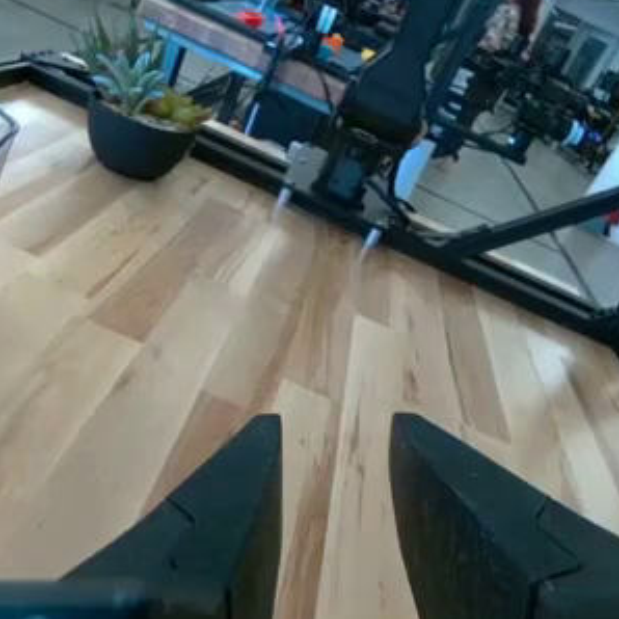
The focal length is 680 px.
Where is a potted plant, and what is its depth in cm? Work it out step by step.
Position in the image: (146, 119)
Edge pixels: (83, 41), (176, 164)
Apparent span = sqrt((176 - 83)**2 + (164 - 41)**2) = 154 px
Physical span ~ 13.9 cm
Distance = focal length * physical span / apparent span = 680 * 13.9 / 154 = 61.4 cm
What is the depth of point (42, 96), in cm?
72.1
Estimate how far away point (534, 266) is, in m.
0.896
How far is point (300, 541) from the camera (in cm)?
32.9
